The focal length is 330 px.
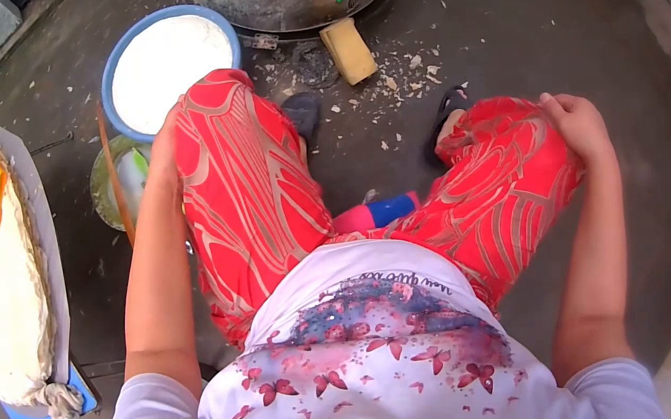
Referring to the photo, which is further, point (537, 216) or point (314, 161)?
point (314, 161)

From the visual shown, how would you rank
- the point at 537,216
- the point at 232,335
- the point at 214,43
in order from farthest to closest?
the point at 214,43 > the point at 232,335 > the point at 537,216

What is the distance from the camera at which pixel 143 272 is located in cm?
31.5

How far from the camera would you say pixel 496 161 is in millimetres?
402

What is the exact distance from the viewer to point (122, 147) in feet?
2.164

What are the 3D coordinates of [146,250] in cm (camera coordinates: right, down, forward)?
(-21.0, 5.2, 32.1)

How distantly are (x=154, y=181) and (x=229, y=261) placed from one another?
0.126 metres

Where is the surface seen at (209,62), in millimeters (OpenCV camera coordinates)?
(-273, -310, 615)

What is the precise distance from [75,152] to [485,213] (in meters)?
0.983

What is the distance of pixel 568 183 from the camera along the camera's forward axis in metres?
0.343

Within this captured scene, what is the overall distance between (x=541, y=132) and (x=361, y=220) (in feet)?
1.052

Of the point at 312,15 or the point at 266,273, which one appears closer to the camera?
the point at 266,273

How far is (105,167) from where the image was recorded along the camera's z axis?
648 millimetres

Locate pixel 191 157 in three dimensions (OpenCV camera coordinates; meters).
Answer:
(-0.147, -0.051, 0.309)

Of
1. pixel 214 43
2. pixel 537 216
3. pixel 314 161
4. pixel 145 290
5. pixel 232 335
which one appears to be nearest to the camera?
pixel 145 290

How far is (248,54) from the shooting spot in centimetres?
76.8

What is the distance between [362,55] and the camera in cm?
69.2

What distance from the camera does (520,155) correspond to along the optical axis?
37.1cm

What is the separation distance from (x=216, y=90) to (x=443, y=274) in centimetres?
31.6

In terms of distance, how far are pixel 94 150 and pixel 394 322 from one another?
0.868 metres

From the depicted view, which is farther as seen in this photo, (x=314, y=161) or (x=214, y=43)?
(x=314, y=161)

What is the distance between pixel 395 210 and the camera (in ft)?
1.897

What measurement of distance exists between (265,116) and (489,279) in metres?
0.349
